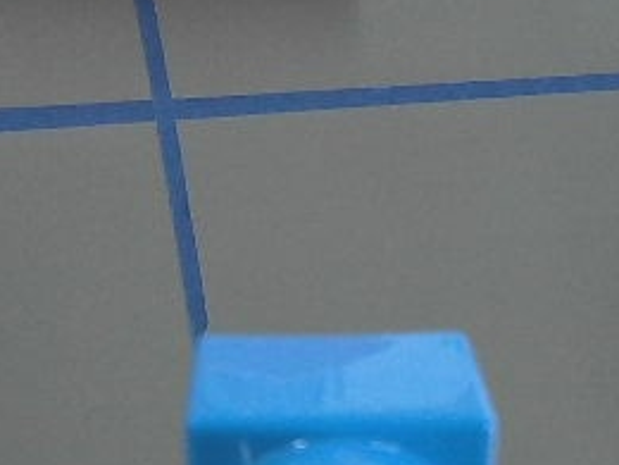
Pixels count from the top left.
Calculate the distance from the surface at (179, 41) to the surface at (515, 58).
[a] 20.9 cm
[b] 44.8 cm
[a]

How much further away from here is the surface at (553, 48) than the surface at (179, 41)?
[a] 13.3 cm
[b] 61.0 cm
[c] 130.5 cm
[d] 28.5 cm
[a]

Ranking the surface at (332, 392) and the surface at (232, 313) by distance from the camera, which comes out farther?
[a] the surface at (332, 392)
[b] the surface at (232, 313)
[b]

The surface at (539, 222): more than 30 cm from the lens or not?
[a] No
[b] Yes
[b]

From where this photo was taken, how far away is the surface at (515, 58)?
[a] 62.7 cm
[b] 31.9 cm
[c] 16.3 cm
[a]

